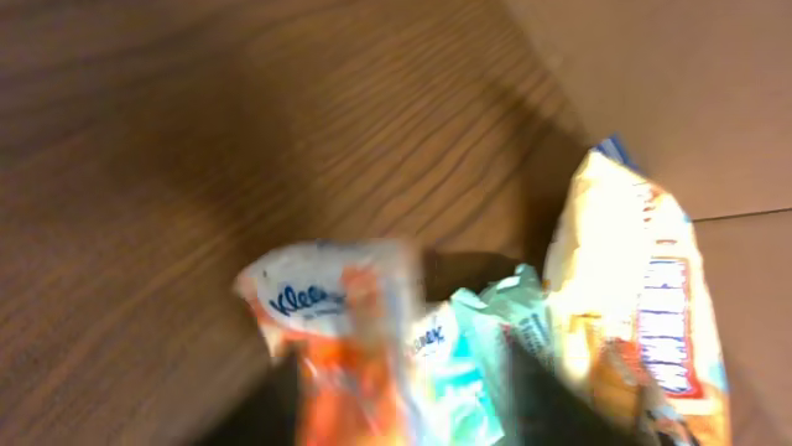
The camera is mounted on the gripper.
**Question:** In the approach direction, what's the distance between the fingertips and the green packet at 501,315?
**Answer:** approximately 0.094 meters

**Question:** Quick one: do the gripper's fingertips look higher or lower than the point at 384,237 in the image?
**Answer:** lower

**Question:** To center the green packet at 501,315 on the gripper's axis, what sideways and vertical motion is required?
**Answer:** 0.055 meters to the right; 0.057 meters down

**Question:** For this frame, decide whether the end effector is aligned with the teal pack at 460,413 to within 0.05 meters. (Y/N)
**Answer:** N

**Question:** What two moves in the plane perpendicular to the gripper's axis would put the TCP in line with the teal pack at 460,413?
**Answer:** 0.032 meters to the right; 0.092 meters down

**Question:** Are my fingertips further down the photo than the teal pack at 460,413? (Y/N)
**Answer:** N

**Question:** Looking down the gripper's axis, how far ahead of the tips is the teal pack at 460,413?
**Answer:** approximately 0.064 meters

